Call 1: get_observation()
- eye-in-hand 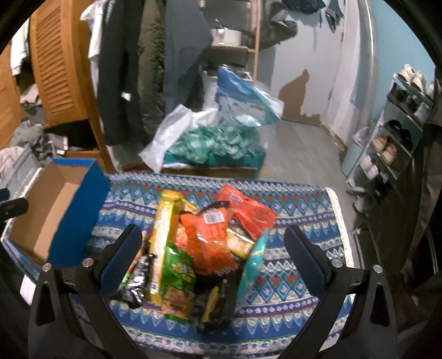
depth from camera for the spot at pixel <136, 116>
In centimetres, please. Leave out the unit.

58.4

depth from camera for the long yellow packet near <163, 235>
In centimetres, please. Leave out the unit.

28.2

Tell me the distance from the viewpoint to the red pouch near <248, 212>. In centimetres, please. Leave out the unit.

35.7

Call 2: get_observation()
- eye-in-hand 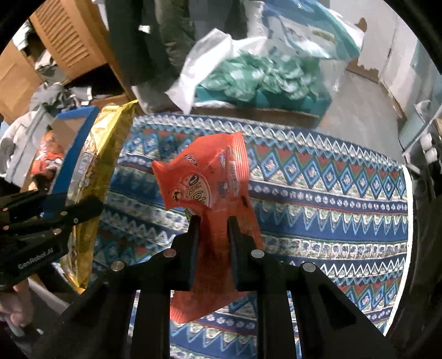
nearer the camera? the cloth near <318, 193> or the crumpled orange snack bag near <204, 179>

crumpled orange snack bag

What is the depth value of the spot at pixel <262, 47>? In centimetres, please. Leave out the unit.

38.6

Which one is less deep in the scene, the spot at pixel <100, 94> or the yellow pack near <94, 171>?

yellow pack near <94, 171>

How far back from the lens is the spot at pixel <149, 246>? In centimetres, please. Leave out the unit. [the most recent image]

23.7

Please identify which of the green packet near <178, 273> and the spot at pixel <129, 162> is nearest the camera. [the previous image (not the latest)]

green packet near <178, 273>

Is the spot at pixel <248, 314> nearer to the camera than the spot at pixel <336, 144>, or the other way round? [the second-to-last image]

spot at pixel <248, 314>

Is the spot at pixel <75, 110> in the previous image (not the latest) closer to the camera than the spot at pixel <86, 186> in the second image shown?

no

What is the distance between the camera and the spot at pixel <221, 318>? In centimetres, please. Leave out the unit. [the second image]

17.8

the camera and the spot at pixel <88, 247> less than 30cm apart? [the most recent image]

yes

